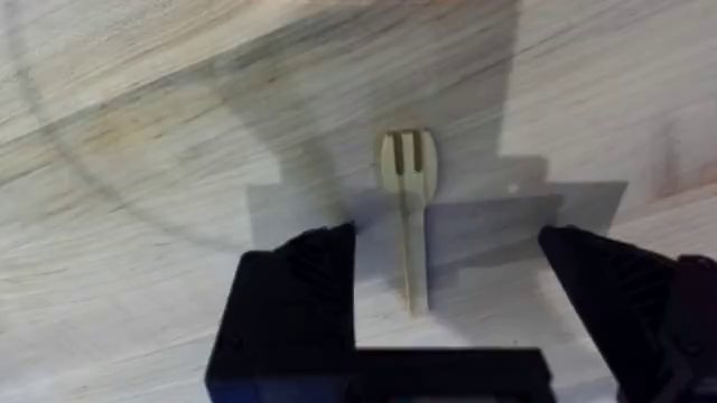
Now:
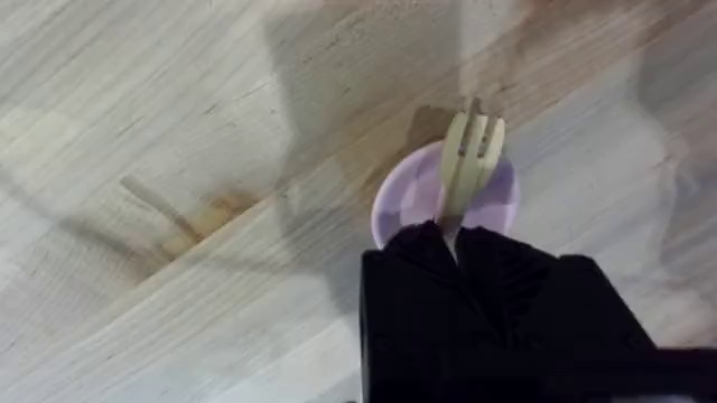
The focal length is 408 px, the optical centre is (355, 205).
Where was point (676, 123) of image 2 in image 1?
out of view
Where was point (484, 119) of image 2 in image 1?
moved
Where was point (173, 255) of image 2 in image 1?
[701, 180]
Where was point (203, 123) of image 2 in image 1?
out of view
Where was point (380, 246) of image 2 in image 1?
out of view
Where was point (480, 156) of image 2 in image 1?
moved
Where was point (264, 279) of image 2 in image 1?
out of view
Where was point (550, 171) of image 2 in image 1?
out of view
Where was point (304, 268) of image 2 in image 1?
out of view
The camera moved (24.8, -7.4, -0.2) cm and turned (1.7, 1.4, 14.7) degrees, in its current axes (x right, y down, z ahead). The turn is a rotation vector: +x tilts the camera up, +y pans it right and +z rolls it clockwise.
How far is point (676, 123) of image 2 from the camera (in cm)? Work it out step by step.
Same point in image 1: out of view, so can't triangulate
Estimated depth ≈ 22.6 cm
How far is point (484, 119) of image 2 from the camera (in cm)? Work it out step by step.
Same point in image 1: it moved, so can't triangulate
Estimated depth ≈ 19.1 cm
